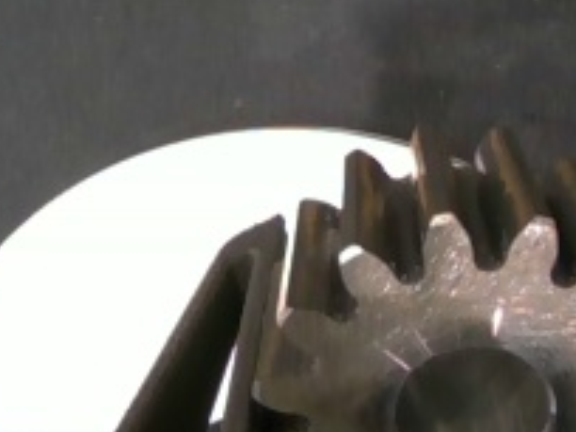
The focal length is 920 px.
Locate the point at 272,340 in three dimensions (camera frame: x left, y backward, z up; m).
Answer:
(0.001, -0.090, -0.012)

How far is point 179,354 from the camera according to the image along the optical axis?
0.096 metres

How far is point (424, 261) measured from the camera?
0.287ft

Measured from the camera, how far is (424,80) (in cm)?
13.7

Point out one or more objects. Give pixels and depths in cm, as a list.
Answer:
- white disc (72, 283): 15.0 cm

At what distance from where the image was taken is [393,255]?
9.1cm

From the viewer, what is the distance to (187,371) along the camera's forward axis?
0.095 meters

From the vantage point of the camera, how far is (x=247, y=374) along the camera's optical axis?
0.093 metres

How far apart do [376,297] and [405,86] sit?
5.8 cm

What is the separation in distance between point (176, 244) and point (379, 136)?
36mm

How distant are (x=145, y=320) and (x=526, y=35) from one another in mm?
73

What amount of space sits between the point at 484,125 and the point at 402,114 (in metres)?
0.012

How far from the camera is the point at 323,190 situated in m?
0.138

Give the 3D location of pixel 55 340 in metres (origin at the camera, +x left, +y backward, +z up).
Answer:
(0.037, -0.152, -0.021)

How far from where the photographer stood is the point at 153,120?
0.147 metres
